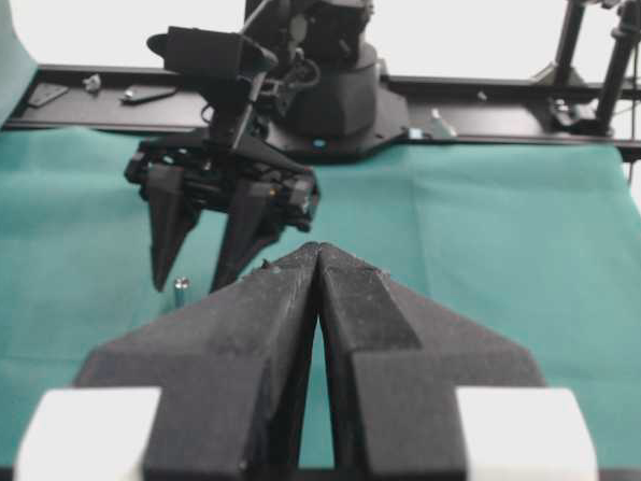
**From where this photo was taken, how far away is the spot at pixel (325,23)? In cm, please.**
Around 65.0 cm.

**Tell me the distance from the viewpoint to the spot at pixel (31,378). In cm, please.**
Close to 47.8 cm.

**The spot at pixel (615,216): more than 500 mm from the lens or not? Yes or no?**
yes

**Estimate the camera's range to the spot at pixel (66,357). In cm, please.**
Roughly 49.5 cm from the viewpoint.

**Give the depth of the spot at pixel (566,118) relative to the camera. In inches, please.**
The depth is 30.8 in.

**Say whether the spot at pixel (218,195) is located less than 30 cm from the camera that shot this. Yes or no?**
no

